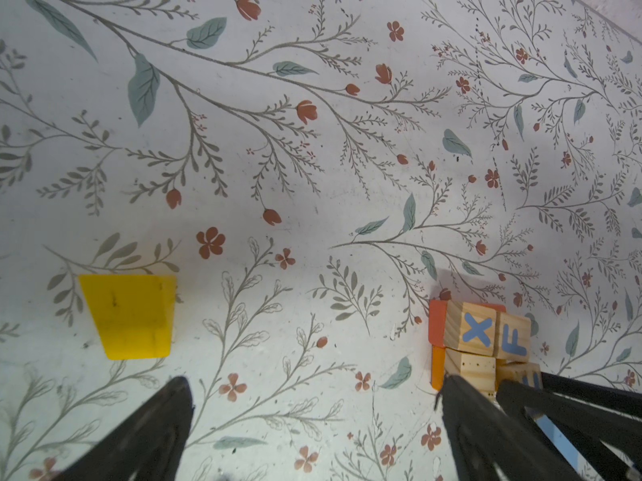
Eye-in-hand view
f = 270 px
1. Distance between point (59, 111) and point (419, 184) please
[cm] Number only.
22.9
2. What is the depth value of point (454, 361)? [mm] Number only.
178
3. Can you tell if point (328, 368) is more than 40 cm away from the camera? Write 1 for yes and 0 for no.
0
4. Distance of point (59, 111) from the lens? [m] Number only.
0.143
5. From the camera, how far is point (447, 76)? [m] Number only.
0.234
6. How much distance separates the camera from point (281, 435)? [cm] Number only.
16.3
